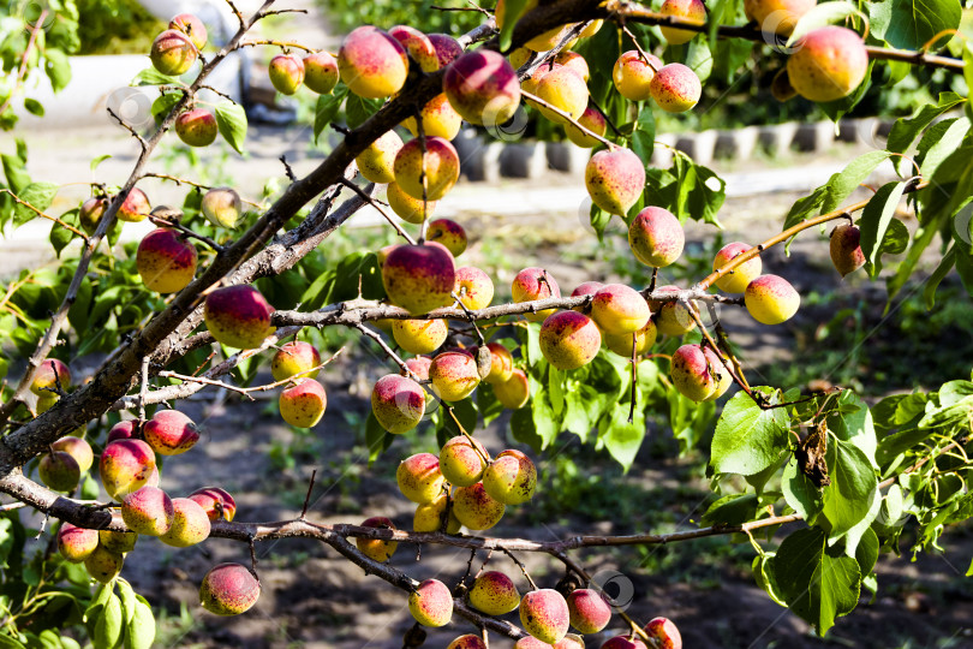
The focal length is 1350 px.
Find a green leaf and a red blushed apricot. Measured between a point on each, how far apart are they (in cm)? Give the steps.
Green leaf: at (816, 578), depth ≈ 91.0 cm
Red blushed apricot: at (828, 64), depth ≈ 66.0 cm
Gap in the image plane ≈ 30.3 cm
Depth gap = 91.0 - 66.0 = 25.0 cm
Total distance = sqrt(gap in the image plane^2 + depth gap^2) = sqrt(30.3^2 + 25.0^2) = 39.3 cm
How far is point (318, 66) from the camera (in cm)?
96.5
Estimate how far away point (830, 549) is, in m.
0.90
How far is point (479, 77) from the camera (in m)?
0.65
